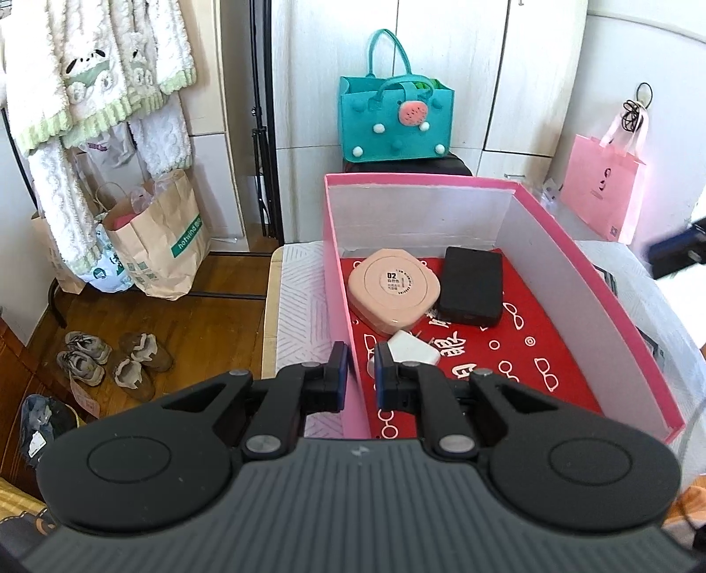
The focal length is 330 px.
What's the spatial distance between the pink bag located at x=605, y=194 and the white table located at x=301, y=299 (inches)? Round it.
39
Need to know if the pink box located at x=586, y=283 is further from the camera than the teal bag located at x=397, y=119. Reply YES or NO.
NO
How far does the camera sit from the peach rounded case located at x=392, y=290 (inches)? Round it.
11
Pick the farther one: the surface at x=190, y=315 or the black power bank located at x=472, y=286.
surface at x=190, y=315
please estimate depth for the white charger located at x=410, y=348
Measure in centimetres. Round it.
25
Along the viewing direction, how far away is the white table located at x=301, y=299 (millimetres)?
312
